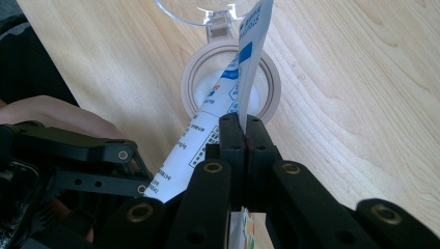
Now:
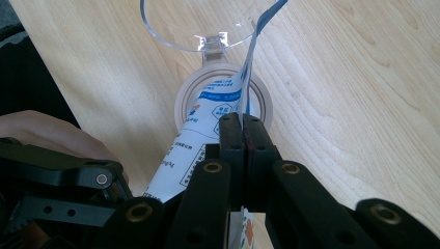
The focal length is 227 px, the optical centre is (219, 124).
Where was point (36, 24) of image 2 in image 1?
[37, 11]
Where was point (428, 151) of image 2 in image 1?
[438, 132]
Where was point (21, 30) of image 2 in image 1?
[24, 21]
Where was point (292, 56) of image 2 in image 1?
[297, 38]
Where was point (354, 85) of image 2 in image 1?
[361, 66]
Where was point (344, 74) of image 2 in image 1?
[350, 55]
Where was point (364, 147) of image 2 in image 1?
[373, 129]
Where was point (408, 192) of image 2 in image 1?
[418, 173]
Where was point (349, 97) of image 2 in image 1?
[356, 78]
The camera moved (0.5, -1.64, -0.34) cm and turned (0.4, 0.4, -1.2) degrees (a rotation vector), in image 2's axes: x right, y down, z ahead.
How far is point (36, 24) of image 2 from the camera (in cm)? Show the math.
In image 1: (37, 11)
Lens distortion: small
With the camera's turn undone = (37, 11) rotated by (-0.4, -0.4, 1.2) degrees = (37, 9)
Disparity in y = 9 − 24 = -15 px
Pixels from centre = 9 − 124 = -115 px
Depth = (focal length × move down − pixels from centre × move ahead) / disparity = (227 × (-1.64) − (-115) × (-0.34)) / (-15) = (-372.28 − 39.1) / (-15) = -411.38 / (-15) = 27.4 cm
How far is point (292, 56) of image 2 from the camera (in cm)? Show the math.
In image 1: (297, 38)
Lens distortion: small
With the camera's turn undone = (297, 38) rotated by (-0.4, -0.4, 1.2) degrees = (297, 42)
Disparity in y = 42 − 56 = -14 px
Pixels from centre = 42 − 124 = -82 px
Depth = (focal length × move down − pixels from centre × move ahead) / disparity = (227 × (-1.64) − (-82) × (-0.34)) / (-14) = (-372.28 − 27.88) / (-14) = -400.16 / (-14) = 28.6 cm
